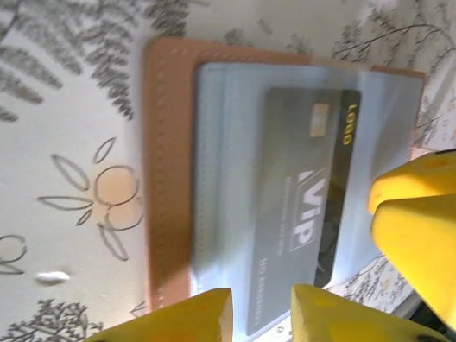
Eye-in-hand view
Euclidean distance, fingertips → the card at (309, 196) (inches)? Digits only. 1.8
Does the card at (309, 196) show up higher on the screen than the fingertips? yes
